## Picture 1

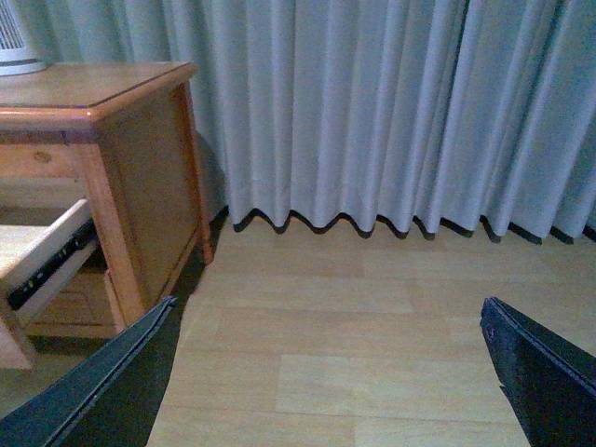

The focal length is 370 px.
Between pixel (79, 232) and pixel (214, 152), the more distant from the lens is pixel (214, 152).
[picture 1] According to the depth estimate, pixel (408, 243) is 1128 mm from the camera.
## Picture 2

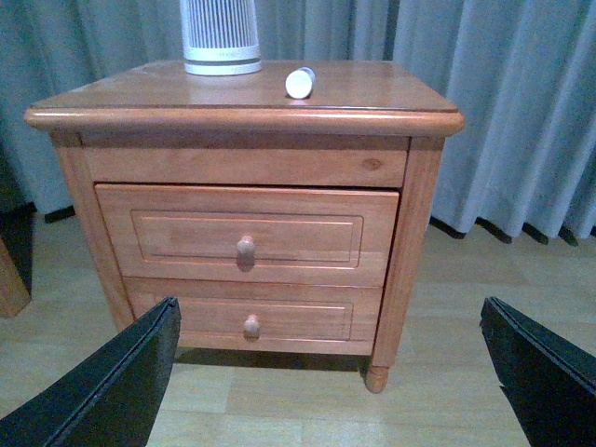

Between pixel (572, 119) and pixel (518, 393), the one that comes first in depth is pixel (518, 393).
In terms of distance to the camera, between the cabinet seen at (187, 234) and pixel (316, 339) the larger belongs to pixel (316, 339).
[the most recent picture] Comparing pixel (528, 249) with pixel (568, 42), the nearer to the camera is pixel (568, 42).
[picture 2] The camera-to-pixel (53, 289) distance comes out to 871 mm.
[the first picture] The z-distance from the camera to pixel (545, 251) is 1108 mm.
